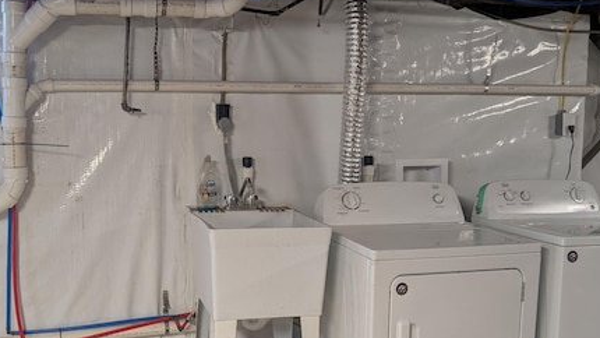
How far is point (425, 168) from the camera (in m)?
3.174
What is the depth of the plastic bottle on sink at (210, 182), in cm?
282.8
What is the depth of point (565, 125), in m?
3.311
